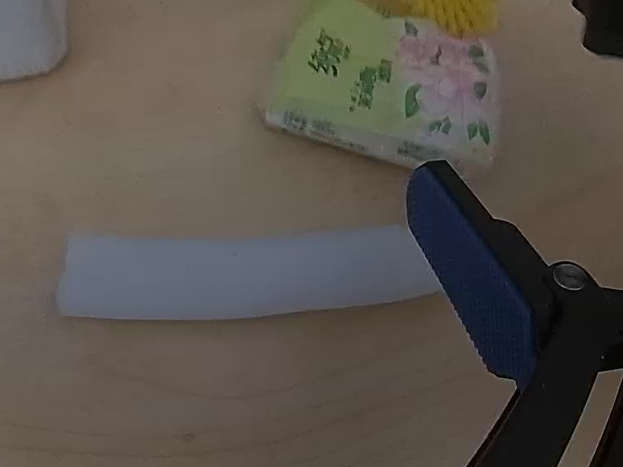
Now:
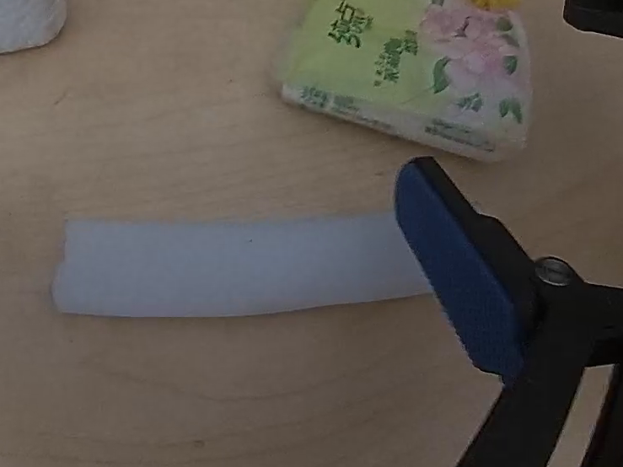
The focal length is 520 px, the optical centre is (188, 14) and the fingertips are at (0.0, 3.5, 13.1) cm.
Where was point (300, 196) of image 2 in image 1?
[282, 212]
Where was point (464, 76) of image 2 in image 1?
[435, 101]
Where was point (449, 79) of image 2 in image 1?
[421, 104]
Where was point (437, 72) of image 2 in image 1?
[408, 97]
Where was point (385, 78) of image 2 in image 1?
[359, 104]
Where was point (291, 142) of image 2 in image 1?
[274, 163]
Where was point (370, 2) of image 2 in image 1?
[348, 33]
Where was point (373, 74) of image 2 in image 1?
[348, 100]
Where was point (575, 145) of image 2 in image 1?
[545, 163]
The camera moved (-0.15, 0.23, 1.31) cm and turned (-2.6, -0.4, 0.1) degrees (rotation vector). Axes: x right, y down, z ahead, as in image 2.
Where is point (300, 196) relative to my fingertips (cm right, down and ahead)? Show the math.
In image 1: (282, 212)
Lens distortion: large, but it has little effect on this depth
With the camera's turn undone = (282, 212) rotated by (2.6, 0.4, -0.1) degrees = (285, 185)
Shift in x = 285 - 300 = -15 px
Pixels from centre = 285 - 188 = 97 px
Depth = (focal length * move right - pixels from centre * move ahead) / shift = (520 * (-0.15) - 97 * 1.31) / (-15) = (-78 - 127.07) / (-15) = -205.07 / (-15) = 13.7 cm
Right of the camera ≈ 3.1 cm
Down from the camera ≈ 5.1 cm
Offset = (right, down, depth) - fingertips = (3.1, 5.1, 13.7) - (0.0, 3.5, 13.1) = (3.1, 1.6, 0.6) cm
Between the fingers? maybe
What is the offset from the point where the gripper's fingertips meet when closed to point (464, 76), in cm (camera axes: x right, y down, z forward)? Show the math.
In image 1: (435, 101)
Lens distortion: too large to triangulate
Estimated depth ≈ 13.0 cm
Right of the camera ≈ 7.7 cm
Down from the camera ≈ 1.7 cm
Offset = (right, down, depth) - fingertips = (7.7, 1.7, 13.0) - (0.0, 3.5, 13.1) = (7.7, -1.8, -0.1) cm
Between the fingers? no
